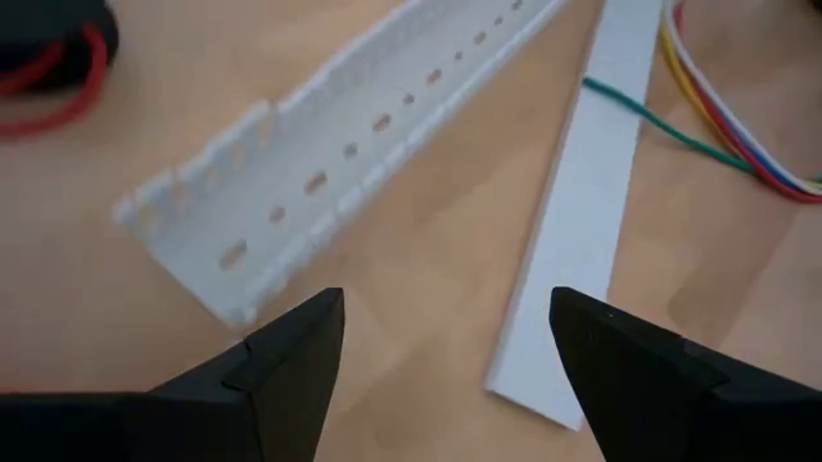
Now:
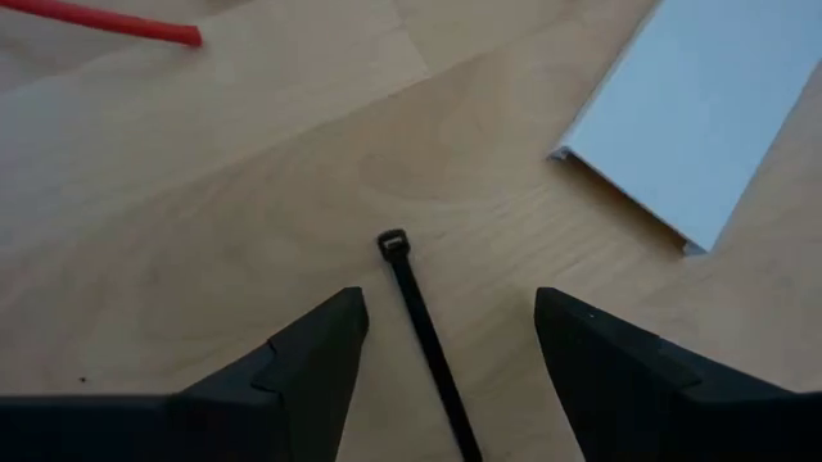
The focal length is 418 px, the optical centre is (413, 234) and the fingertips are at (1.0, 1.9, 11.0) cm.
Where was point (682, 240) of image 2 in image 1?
[562, 421]
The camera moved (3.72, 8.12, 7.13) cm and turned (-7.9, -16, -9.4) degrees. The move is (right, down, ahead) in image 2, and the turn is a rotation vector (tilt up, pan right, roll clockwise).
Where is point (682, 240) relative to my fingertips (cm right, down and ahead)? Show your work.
Same point in image 1: (562, 421)
Lens distortion: small
Without the rotation = (562, 421) rotated by (7.9, 16, 9.4) degrees = (665, 409)
Shift in y = 409 - 240 = 169 px
Pixels from centre = 409 - 234 = 175 px
Depth = (focal length × move down - pixels from centre × move ahead) / shift = (418 × 8.12 - 175 × 7.13) / 169 = (3394.16 - 1247.75) / 169 = 2146.41 / 169 = 12.7 cm
Right of the camera = (x - centre x) × depth / focal length = (682 - 413) × 12.7 / 418 = 8.2 cm
Down from the camera = (y - centre y) × depth / focal length = (240 - 234) × 12.7 / 418 = 0.2 cm
From the fingertips = (right, down, depth) - fingertips = (8.2, 0.2, 12.7) - (1.0, 1.9, 11.0) = (7.2, -1.7, 1.7) cm
Is that point where the fingertips would close? no
